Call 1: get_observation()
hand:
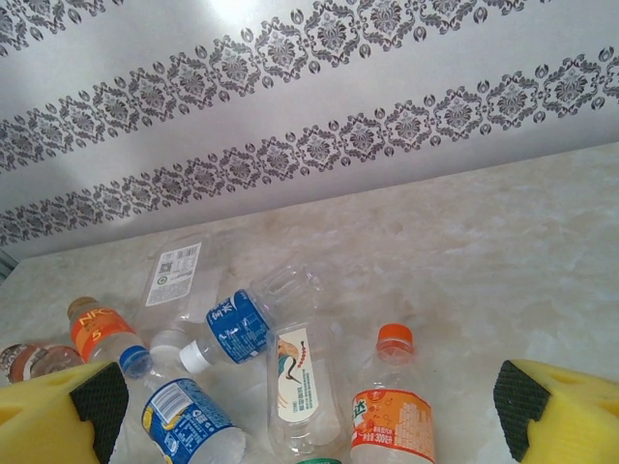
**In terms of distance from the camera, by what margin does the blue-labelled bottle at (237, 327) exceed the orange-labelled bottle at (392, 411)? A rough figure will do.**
0.10 m

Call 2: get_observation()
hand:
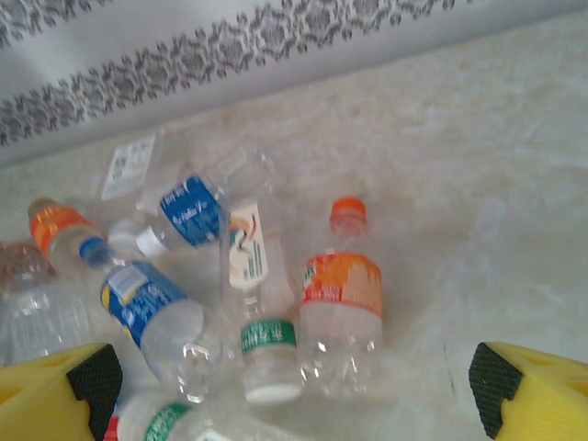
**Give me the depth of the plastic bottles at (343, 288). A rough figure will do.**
0.24 m

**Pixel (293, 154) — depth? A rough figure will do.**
0.42 m

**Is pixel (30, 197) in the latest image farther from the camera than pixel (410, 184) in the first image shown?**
yes

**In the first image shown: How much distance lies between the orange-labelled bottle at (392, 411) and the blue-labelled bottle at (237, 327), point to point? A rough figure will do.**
0.16 m

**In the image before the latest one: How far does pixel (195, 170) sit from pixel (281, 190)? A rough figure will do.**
0.13 m

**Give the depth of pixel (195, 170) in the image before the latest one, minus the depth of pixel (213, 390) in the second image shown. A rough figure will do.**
0.27 m

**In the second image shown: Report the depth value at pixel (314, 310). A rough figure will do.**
0.24 m

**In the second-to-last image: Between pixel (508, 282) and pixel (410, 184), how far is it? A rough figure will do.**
0.19 m

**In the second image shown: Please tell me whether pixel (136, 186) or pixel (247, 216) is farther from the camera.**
pixel (136, 186)

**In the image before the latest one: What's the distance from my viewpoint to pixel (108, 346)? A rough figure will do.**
0.40 m

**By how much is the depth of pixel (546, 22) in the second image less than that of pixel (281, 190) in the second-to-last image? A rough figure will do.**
0.17 m

